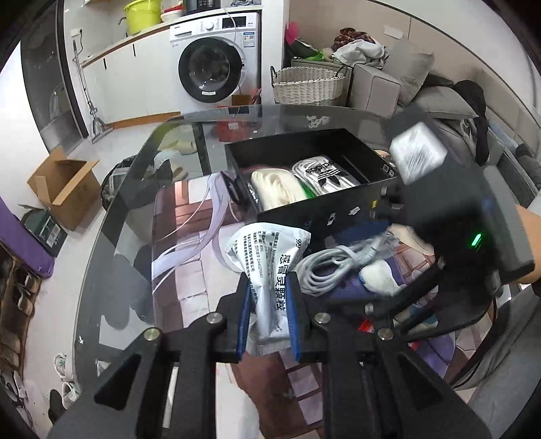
- How much distance separates the camera from point (x=206, y=260)?
(a) 12.4cm (b) 63.6cm (c) 21.4cm (d) 36.8cm
- (c)
- Of the two, point (x=298, y=217) and point (x=398, y=306), which one is farther back?
(a) point (x=398, y=306) (b) point (x=298, y=217)
- (b)
- Which has the lower depth value, point (x=402, y=163) or point (x=161, y=142)?
(a) point (x=402, y=163) (b) point (x=161, y=142)
- (a)
